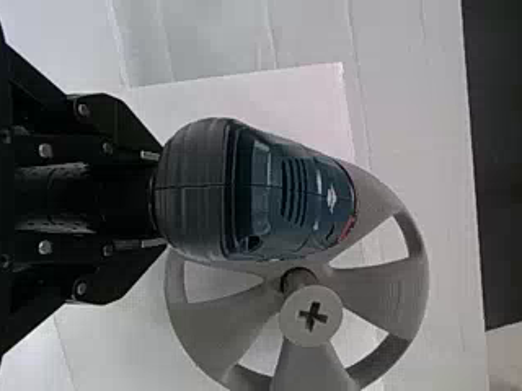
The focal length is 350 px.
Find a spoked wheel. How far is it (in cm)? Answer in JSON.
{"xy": [307, 290], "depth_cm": 31.3}
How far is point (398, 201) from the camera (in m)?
0.370
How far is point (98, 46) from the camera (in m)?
0.765
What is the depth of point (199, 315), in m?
0.376
